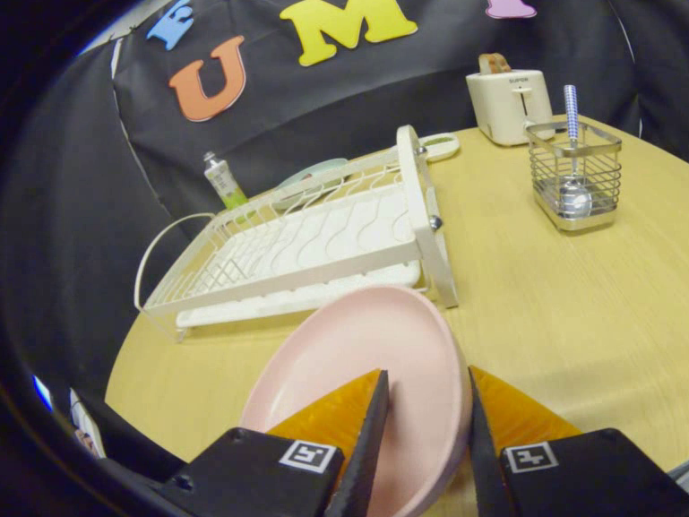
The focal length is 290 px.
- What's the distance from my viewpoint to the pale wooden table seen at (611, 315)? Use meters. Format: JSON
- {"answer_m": 0.135}
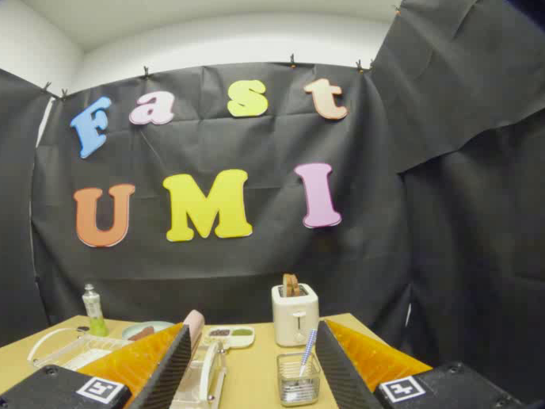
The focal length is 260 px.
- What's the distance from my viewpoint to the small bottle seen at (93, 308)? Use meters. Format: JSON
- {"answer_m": 0.611}
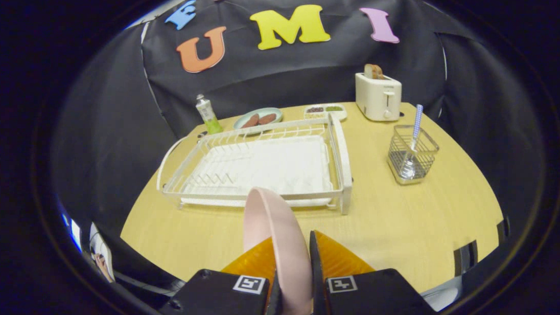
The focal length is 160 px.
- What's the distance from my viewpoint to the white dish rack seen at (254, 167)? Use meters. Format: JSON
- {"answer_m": 0.404}
